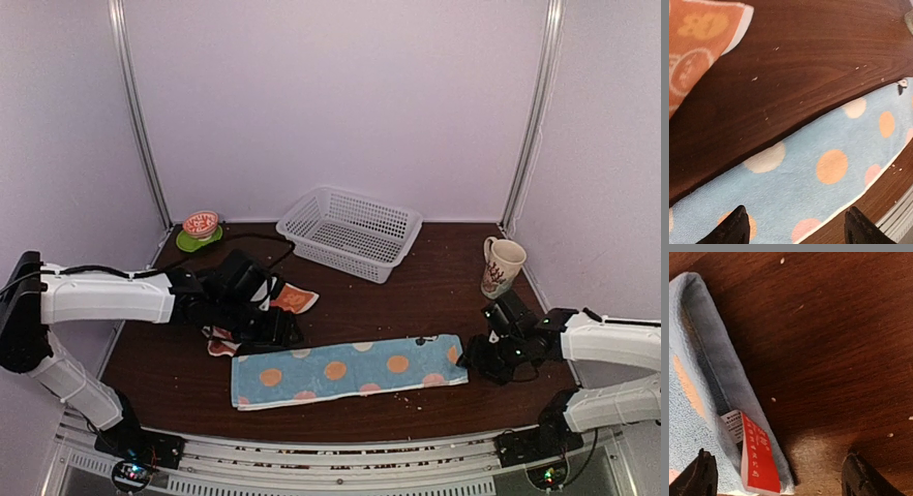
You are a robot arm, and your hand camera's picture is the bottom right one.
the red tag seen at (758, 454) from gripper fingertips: 1.6cm
